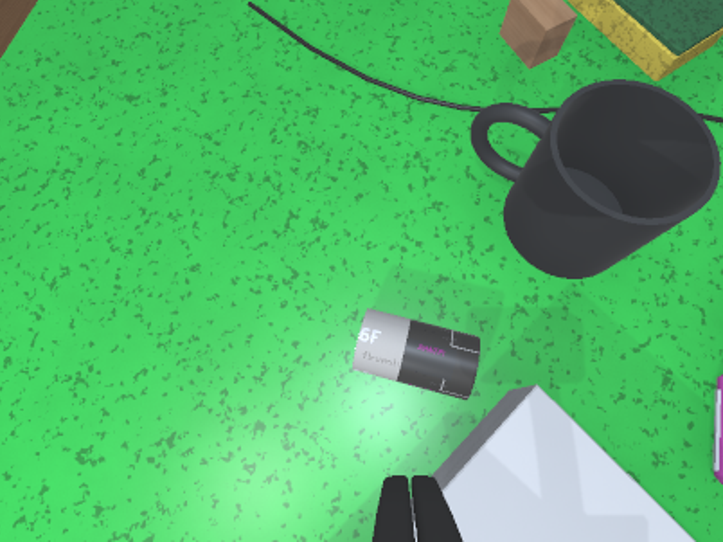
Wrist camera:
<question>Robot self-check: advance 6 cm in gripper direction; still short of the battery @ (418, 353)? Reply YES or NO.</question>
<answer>YES.</answer>
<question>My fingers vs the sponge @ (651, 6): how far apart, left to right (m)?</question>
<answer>Right 0.177 m.</answer>
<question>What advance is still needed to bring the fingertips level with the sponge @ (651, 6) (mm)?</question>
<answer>About 226 mm.</answer>
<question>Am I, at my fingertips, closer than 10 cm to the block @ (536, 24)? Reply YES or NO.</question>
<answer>NO.</answer>
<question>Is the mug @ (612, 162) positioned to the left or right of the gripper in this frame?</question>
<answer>Right.</answer>
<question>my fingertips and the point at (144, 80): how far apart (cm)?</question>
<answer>About 32.2 cm.</answer>
